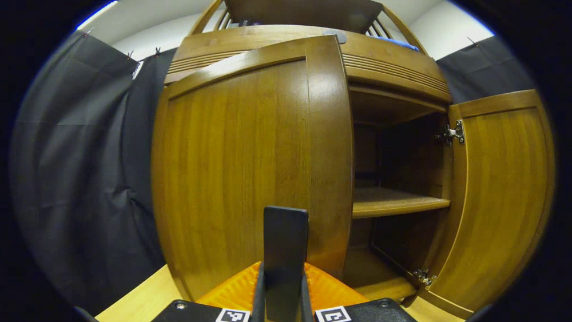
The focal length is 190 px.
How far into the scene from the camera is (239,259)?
0.541ft

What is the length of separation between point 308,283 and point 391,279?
459mm

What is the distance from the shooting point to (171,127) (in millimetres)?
211

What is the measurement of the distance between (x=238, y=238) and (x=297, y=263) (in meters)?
0.085

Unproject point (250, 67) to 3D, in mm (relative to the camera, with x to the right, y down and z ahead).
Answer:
(-37, -114, 170)

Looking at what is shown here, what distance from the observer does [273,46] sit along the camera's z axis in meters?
0.161

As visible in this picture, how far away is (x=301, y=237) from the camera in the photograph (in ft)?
0.361

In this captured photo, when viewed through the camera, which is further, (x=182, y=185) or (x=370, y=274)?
(x=370, y=274)

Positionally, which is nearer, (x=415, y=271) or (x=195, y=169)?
(x=195, y=169)

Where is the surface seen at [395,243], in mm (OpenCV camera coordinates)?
(346, 283, 441)

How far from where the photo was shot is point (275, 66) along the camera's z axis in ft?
0.534

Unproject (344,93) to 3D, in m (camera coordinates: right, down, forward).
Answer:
(0.047, -0.063, 0.135)

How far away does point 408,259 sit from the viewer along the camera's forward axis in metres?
0.354

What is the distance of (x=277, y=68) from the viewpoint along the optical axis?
0.162 metres

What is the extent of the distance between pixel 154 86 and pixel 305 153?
3.587 ft

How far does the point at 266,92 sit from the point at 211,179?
0.117 metres

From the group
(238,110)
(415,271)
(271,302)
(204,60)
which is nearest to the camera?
(271,302)

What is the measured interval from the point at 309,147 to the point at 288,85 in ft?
0.230

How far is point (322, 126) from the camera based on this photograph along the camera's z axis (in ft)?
0.478

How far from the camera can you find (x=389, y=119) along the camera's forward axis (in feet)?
1.556

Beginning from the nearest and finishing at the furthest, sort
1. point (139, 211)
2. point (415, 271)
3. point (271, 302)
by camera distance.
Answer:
1. point (271, 302)
2. point (415, 271)
3. point (139, 211)

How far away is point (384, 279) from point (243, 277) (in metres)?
0.475

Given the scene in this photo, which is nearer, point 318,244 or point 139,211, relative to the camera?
point 318,244
